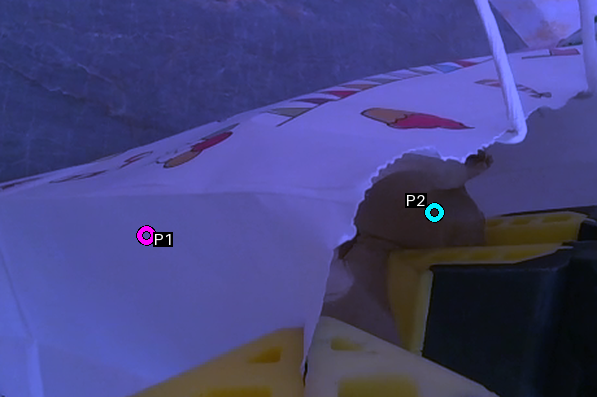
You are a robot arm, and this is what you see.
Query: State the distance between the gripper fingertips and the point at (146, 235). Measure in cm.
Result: Approx. 5.8 centimetres
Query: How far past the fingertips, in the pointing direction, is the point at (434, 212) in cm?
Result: Approx. 7.9 centimetres
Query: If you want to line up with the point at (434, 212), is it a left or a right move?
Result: Right
